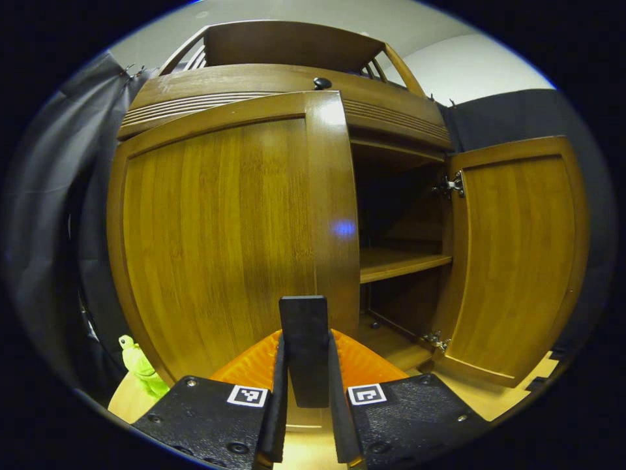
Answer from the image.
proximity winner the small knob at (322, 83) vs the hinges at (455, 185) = The small knob
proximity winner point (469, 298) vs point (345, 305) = Point (345, 305)
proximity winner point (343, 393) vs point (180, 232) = Point (343, 393)
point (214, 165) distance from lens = 6.1 in
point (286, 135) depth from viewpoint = 6.2 in
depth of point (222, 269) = 6.2 in
